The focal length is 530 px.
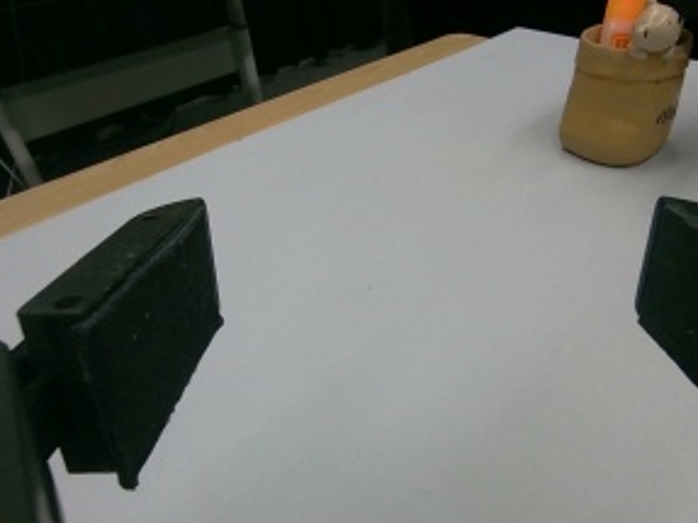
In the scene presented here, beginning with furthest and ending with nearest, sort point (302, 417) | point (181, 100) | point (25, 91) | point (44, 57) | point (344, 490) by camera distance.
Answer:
point (181, 100) > point (44, 57) > point (25, 91) > point (302, 417) > point (344, 490)

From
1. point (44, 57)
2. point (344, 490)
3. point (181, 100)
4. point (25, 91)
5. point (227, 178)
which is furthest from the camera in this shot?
point (181, 100)

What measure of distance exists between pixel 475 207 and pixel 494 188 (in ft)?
0.088

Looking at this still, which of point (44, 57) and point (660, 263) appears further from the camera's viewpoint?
point (44, 57)

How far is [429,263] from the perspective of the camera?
292 mm

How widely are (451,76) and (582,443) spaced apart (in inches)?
16.30

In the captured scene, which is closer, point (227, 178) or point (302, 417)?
point (302, 417)

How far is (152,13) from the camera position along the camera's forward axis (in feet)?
6.315

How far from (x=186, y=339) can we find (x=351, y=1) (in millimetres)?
2727

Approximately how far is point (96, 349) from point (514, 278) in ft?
0.782

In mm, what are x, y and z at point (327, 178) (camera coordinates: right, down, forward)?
(-15, -59, 377)

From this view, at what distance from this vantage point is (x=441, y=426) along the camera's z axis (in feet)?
0.690

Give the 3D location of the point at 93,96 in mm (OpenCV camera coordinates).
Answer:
(-772, -504, 1655)

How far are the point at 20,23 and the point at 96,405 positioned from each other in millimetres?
2025

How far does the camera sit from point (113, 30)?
6.125ft

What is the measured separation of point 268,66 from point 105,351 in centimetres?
255.2

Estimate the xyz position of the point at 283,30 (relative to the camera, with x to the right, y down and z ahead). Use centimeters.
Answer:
(-29.2, -104.4, 238.8)

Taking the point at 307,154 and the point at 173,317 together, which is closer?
the point at 173,317

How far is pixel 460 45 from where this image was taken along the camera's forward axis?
64.9 centimetres

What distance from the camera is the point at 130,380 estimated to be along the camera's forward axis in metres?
0.076

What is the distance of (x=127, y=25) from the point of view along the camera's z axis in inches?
74.50

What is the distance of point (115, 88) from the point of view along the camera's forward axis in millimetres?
1686

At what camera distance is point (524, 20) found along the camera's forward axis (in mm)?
1089
